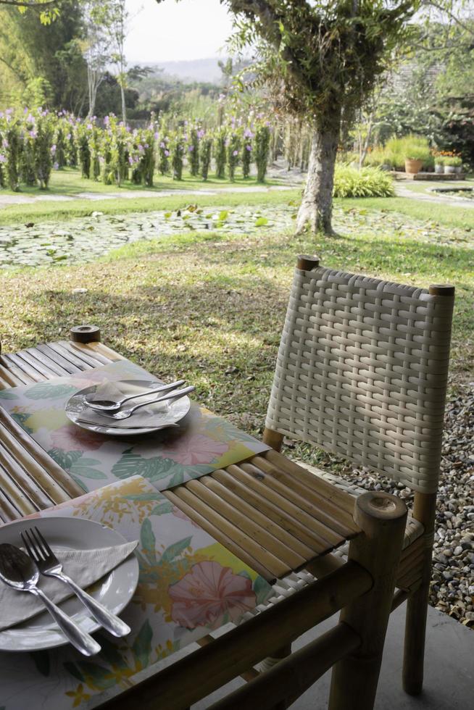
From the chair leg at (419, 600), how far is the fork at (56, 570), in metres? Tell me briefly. Estimated: 0.86 meters.
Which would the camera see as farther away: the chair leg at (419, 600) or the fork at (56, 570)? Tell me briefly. Probably the chair leg.
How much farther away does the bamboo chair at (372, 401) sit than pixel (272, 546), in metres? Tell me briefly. The bamboo chair at (372, 401) is farther by 0.47 meters.
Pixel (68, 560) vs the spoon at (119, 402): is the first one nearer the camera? yes
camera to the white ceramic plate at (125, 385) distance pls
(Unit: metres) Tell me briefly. That's 1.64 meters.
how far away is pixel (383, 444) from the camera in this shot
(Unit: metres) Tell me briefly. Pixel (383, 444) sits about 1.75 meters away.
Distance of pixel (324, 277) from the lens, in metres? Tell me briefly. The depth is 1.83 meters.
